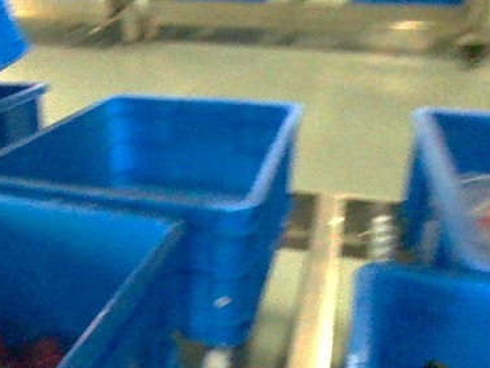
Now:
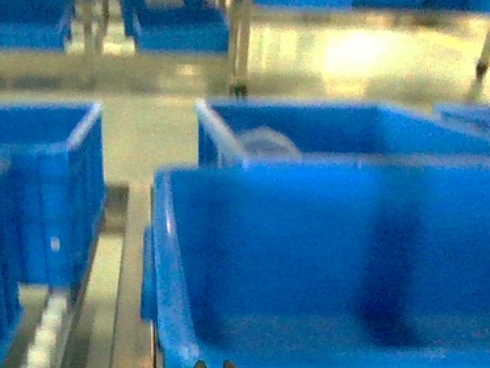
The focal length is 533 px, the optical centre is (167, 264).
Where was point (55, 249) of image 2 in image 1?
[223, 306]
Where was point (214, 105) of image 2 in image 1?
[438, 114]
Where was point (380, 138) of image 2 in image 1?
out of view
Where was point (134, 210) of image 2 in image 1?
[320, 236]
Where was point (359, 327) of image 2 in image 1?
out of view
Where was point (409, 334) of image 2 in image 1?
out of view
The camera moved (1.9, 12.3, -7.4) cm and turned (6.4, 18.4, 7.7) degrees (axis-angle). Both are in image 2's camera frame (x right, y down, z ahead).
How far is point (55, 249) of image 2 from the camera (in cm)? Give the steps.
Same point in image 1: (223, 306)
Lens distortion: small
Without the rotation = (223, 306) rotated by (-6.4, -18.4, -7.7) degrees = (59, 372)
Disparity in y = 372 - 249 = 123 px
Pixels from centre = 372 - 264 = 108 px
Depth = (focal length · move down - pixels from centre · move ahead) / disparity = (533 · 12.3 - 108 · (-7.4)) / 123 = (6555.9 - (-799.2)) / 123 = 7355.1 / 123 = 59.8 cm
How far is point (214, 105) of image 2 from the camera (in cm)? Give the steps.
Same point in image 1: (438, 114)
Lens distortion: small
Without the rotation = (438, 114) rotated by (-6.4, -18.4, -7.7) degrees = (228, 168)
Disparity in y = 168 - 105 = 63 px
Pixels from centre = 168 - 264 = -96 px
Depth = (focal length · move down - pixels from centre · move ahead) / disparity = (533 · 12.3 - (-96) · (-7.4)) / 63 = (6555.9 - 710.4) / 63 = 5845.5 / 63 = 92.8 cm
